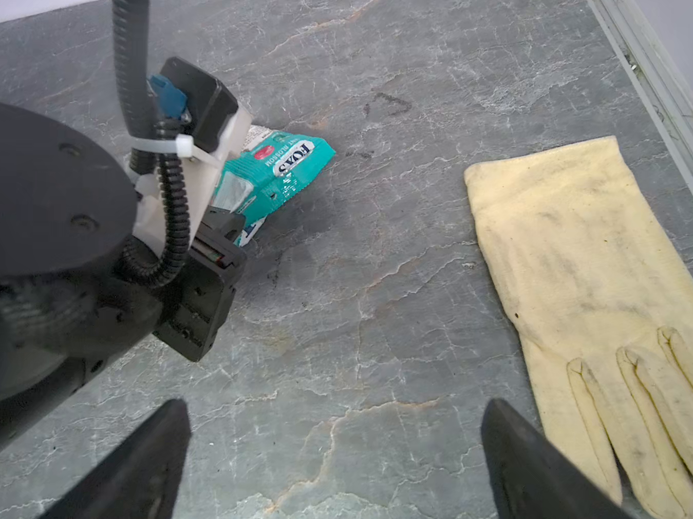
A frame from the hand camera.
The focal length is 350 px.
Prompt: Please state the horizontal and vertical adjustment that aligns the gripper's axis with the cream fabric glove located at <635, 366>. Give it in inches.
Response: The in-plane displacement from the gripper axis to the cream fabric glove located at <635, 366> amounts to 8.1 in right and 3.9 in down.

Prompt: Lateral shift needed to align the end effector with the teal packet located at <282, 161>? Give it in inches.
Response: 1.6 in left or so.

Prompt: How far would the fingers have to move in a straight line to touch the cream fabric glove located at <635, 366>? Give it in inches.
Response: About 9.9 in from the cream fabric glove located at <635, 366>.

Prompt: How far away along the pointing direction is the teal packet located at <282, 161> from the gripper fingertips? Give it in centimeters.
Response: 22.4 cm or so.

